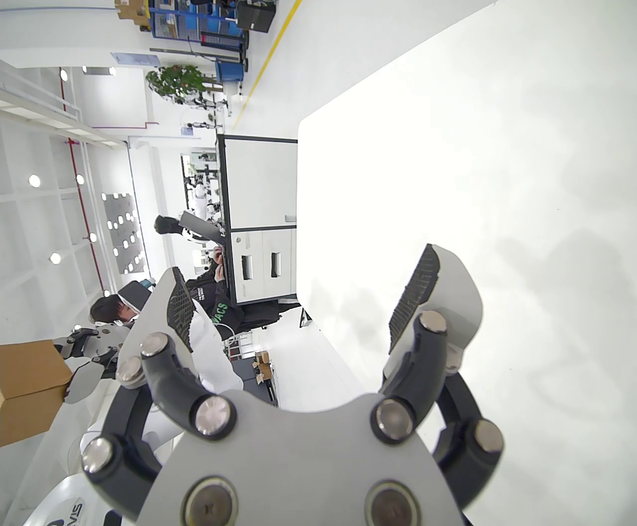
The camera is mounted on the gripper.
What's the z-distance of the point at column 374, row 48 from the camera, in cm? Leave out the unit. 132.7
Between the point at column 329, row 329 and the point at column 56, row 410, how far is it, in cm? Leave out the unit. 51.4
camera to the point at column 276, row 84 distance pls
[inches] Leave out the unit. 118.0
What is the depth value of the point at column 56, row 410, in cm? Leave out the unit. 27.3
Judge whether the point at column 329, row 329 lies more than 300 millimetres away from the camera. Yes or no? Yes.
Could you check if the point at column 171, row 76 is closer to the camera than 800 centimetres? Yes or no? Yes.
